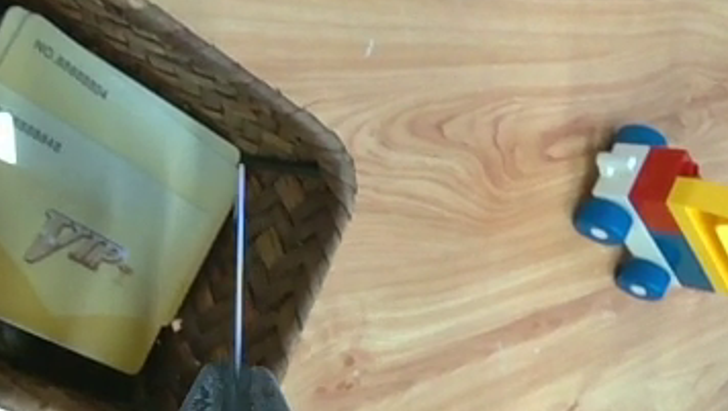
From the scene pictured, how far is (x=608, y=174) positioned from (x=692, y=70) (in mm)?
128

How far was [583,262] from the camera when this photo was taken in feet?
1.655

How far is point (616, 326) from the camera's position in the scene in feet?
1.778

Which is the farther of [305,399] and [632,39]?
[632,39]

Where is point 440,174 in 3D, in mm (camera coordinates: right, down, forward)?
(33, -13, 404)

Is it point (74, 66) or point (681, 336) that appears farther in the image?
point (681, 336)

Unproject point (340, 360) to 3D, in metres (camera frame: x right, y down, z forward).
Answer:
(-0.011, 0.066, 0.371)

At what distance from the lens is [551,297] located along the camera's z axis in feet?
1.595

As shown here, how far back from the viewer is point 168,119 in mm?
254

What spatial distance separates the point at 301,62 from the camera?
0.334 m

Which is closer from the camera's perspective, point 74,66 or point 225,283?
point 74,66

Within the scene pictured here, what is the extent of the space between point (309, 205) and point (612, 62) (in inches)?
11.40

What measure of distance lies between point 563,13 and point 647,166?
8.9 cm

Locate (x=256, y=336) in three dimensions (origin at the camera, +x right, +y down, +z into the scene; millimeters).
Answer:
(-31, 37, 249)

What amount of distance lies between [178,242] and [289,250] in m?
0.034

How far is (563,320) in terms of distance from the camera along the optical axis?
0.497 metres

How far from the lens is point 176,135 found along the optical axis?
256 millimetres

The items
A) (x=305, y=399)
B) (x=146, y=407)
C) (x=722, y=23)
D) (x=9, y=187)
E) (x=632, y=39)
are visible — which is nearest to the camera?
(x=9, y=187)

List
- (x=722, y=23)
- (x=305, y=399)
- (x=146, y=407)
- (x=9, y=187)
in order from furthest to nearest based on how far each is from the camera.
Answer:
(x=722, y=23)
(x=305, y=399)
(x=146, y=407)
(x=9, y=187)

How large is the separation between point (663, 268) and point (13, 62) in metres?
0.402

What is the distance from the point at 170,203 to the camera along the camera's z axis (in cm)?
25.7

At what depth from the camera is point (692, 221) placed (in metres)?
0.459

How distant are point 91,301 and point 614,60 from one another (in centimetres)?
34.5
